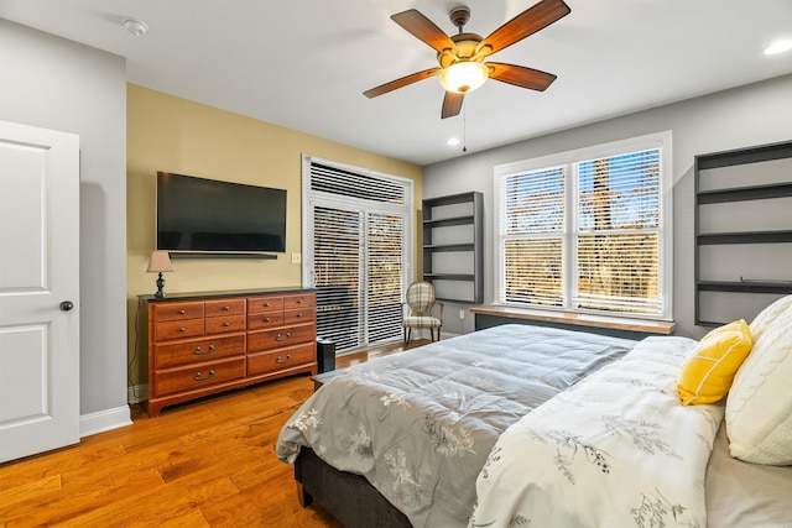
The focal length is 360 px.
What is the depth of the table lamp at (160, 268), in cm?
292.8
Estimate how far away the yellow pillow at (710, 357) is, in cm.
121.5
